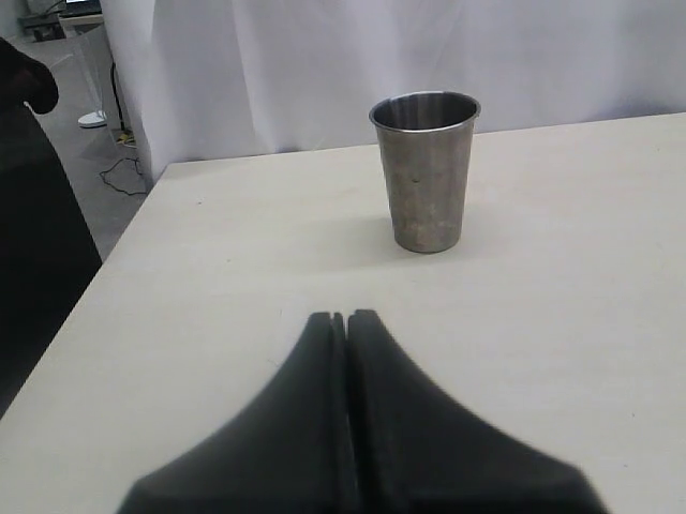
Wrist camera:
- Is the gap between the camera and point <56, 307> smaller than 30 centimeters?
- no
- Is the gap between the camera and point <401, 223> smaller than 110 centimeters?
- yes
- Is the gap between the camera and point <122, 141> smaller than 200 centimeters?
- no
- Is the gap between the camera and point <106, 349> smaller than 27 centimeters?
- no
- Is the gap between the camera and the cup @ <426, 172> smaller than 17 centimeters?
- no
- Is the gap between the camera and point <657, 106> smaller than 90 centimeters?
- yes
